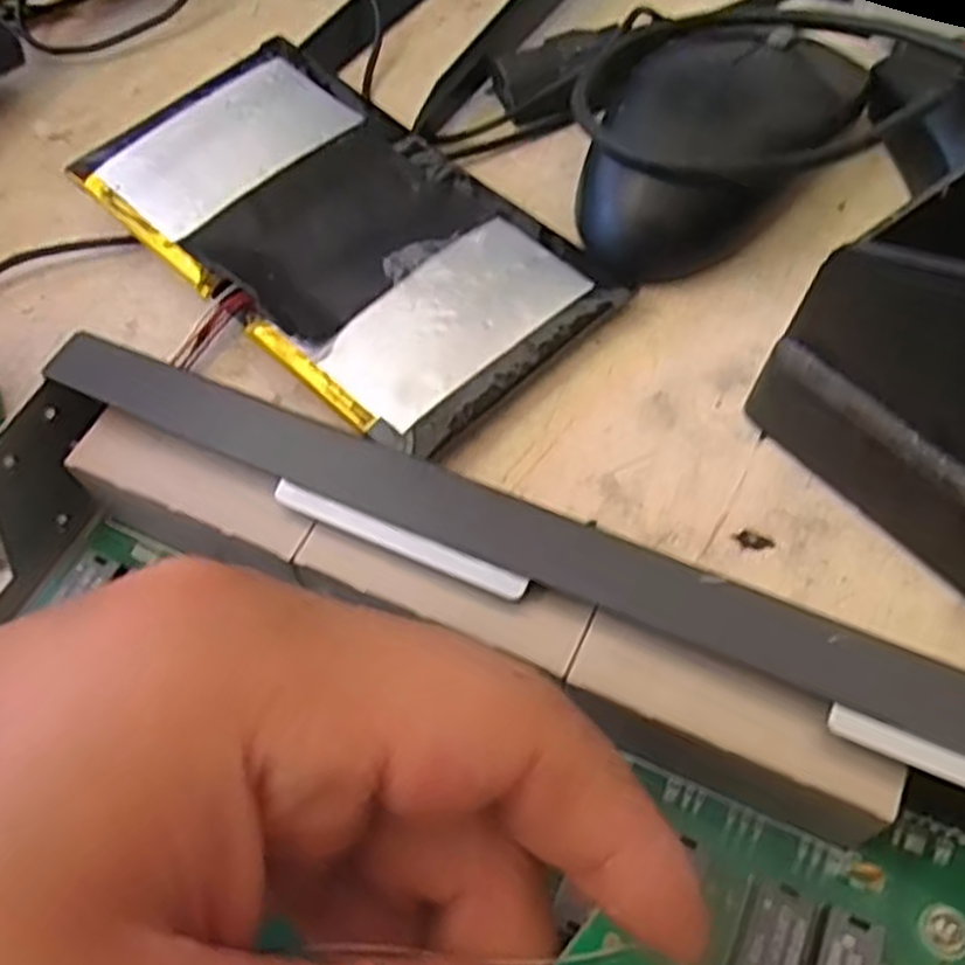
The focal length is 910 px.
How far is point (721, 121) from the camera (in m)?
0.244
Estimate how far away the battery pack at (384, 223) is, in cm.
25.8
